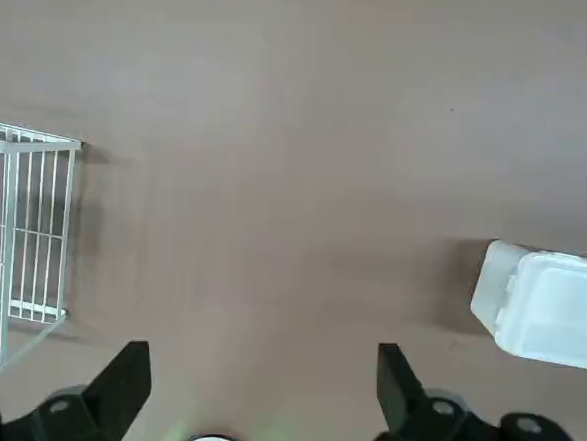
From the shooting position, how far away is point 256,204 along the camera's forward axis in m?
0.625

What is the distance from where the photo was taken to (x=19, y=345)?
0.679 m

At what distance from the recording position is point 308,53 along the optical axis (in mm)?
577

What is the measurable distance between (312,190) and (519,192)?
330 millimetres

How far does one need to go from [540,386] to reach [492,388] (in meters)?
0.085

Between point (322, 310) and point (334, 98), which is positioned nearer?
point (334, 98)

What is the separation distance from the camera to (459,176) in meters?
0.616

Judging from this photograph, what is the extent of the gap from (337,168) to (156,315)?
0.397 metres

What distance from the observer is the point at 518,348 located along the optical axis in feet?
1.766

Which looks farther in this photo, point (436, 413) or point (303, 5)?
point (303, 5)

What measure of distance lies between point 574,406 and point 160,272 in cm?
77.4

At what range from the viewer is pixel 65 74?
583mm

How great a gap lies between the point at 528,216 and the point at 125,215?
2.147 feet

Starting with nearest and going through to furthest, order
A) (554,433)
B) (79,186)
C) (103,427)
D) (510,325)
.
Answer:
(554,433), (103,427), (510,325), (79,186)

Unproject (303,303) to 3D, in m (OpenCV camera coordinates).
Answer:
(0.017, 0.141, 0.661)

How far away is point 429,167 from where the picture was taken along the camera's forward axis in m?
0.613

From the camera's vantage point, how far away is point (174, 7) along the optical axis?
1.850 ft

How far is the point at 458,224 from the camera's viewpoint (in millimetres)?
632

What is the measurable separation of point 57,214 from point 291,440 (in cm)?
57.8

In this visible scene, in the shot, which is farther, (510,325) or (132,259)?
(132,259)

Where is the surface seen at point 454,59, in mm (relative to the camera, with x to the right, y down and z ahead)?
(239, -239, 579)

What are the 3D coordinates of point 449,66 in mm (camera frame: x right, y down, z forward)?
(232, -230, 581)

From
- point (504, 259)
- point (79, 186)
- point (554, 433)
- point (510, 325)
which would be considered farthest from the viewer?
point (79, 186)
